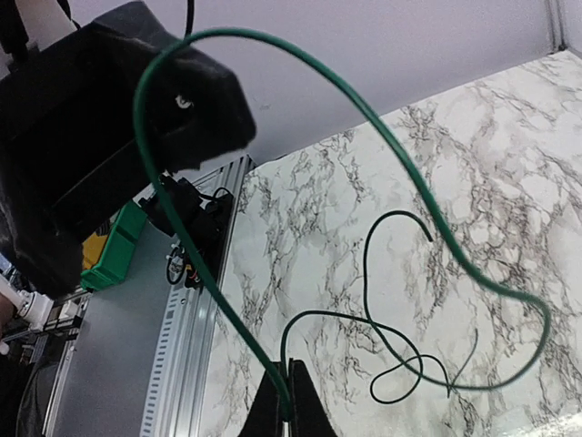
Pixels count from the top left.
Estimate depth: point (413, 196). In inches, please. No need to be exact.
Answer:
15 in
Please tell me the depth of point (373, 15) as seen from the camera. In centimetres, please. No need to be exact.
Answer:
45 cm
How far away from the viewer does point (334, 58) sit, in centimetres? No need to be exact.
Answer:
51 cm
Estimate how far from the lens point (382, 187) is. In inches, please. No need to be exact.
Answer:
16 in
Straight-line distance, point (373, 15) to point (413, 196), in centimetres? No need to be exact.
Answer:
32 cm
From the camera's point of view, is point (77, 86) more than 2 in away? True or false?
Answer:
true
